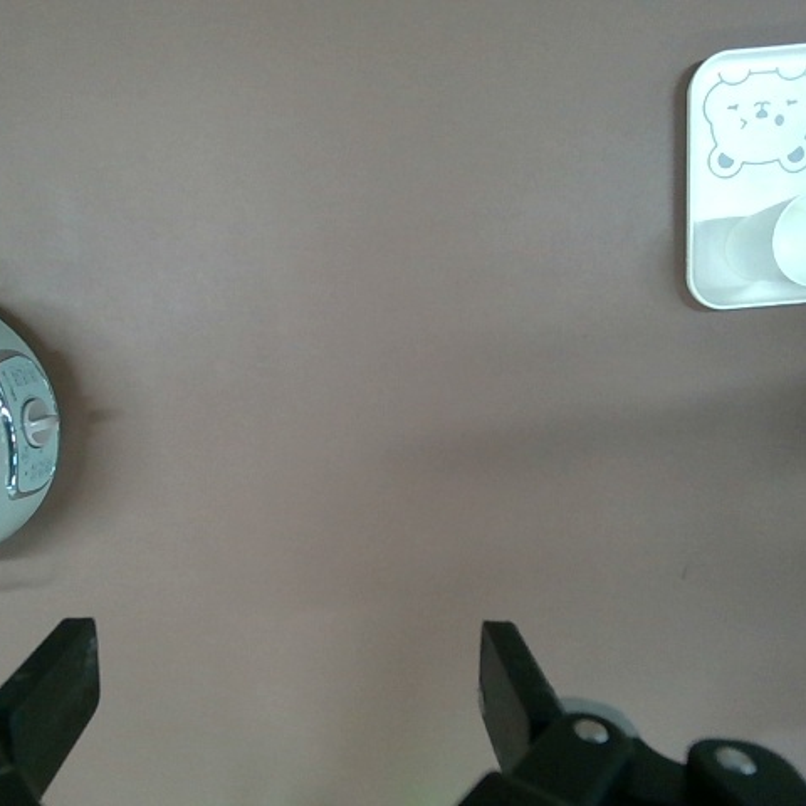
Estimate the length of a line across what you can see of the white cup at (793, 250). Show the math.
Real size: about 6.5 cm
Opposite edges: (793, 198), (793, 281)
Apparent size = 281 - 198 = 83 px
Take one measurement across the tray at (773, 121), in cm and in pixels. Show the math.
Real size: about 22.2 cm
Opposite edges: (774, 47), (774, 304)
Apparent size = 304 - 47 = 257 px
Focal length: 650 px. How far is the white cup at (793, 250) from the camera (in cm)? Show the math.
Distance from the camera = focal length * real size / apparent size = 650 * 6.5 / 83 = 50.9 cm
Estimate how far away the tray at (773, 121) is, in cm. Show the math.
Distance from the camera = focal length * real size / apparent size = 650 * 22.2 / 257 = 56.1 cm
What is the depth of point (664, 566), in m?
0.641
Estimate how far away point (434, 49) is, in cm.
56.8
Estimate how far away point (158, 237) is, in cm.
59.5
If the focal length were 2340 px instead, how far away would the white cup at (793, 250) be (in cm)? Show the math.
Distance from the camera = focal length * real size / apparent size = 2340 * 6.5 / 83 = 183.3 cm
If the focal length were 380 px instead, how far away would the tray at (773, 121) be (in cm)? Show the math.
Distance from the camera = focal length * real size / apparent size = 380 * 22.2 / 257 = 32.8 cm
